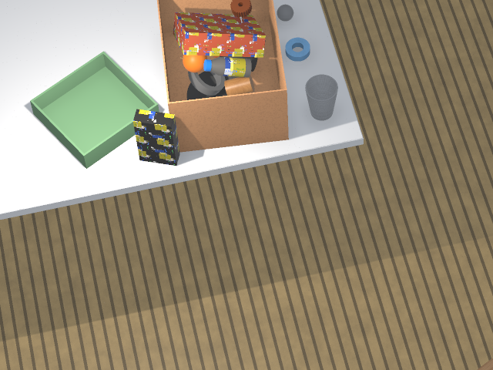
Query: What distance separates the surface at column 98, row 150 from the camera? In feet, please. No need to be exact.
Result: 14 feet
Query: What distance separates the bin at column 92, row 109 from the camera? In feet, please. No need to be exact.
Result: 14 feet
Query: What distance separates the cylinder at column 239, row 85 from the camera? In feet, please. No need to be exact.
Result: 14 feet
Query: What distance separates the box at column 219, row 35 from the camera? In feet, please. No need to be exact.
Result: 14 feet
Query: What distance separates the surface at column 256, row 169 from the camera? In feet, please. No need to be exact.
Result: 17 feet
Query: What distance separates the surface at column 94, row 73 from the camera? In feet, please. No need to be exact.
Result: 15 feet
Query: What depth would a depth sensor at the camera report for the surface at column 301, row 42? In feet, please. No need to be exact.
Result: 15 feet
